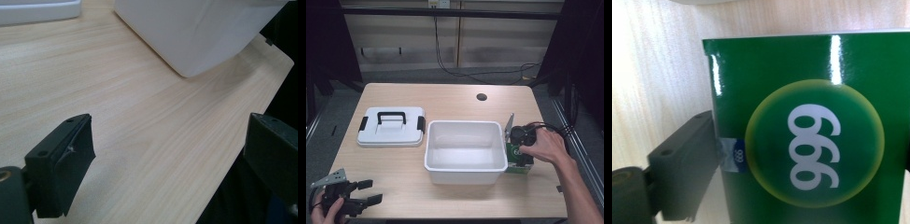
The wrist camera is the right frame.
the yellow-ringed circle @ (813, 87) physical width: 0.052 meters.
